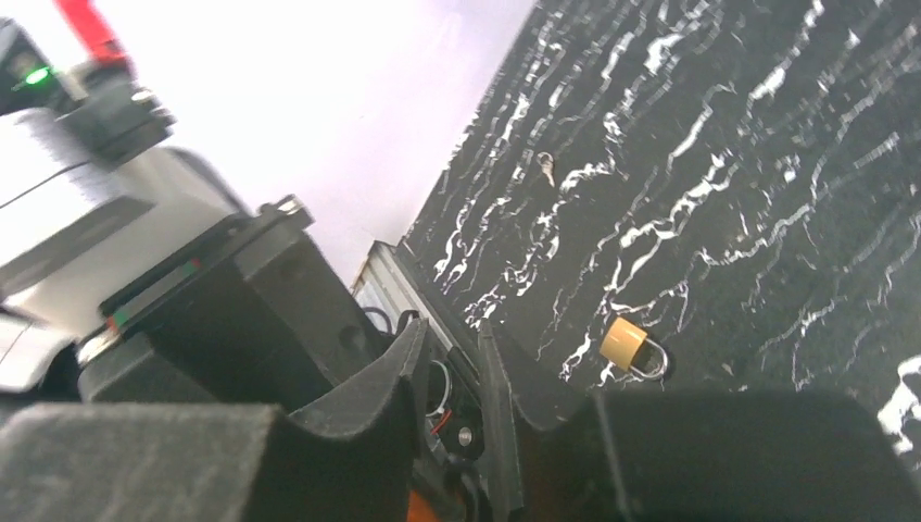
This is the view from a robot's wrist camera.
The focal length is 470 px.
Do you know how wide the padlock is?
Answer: 1.4in
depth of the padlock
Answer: 15.4in
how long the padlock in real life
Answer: 2.1in
